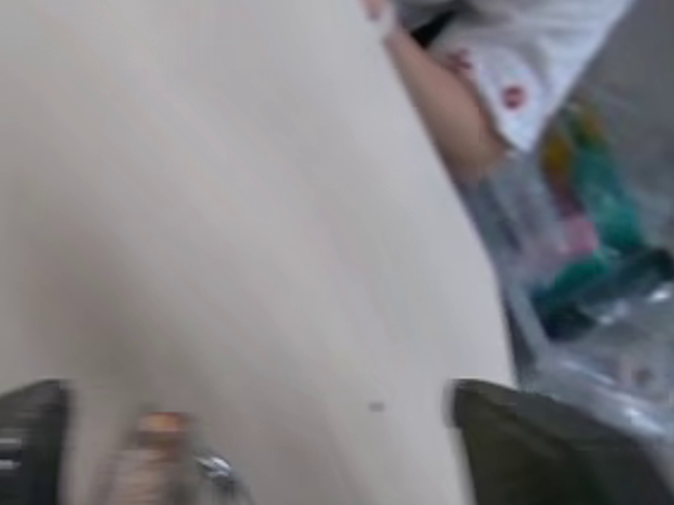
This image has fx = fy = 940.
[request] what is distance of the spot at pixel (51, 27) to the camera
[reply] Approx. 15.4 cm.
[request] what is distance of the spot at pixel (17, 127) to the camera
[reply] Approx. 12.9 cm.
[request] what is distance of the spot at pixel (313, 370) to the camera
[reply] Approx. 19.9 cm.
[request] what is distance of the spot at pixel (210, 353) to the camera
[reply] Approx. 15.4 cm.
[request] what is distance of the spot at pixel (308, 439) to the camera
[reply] Approx. 17.7 cm.
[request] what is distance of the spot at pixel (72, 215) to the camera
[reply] Approx. 13.2 cm.
